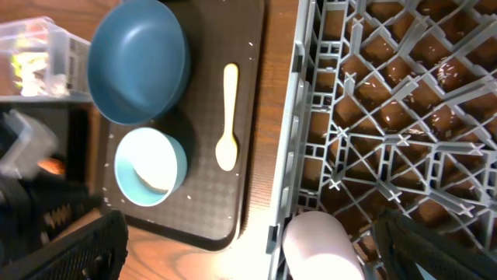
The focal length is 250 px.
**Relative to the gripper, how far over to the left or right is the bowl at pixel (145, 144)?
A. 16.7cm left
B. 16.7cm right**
A

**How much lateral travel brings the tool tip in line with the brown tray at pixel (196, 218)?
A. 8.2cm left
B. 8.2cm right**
A

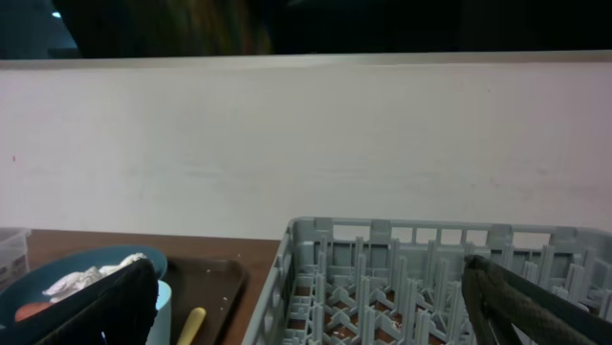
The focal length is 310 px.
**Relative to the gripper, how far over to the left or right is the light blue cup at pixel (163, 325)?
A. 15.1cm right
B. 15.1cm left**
B

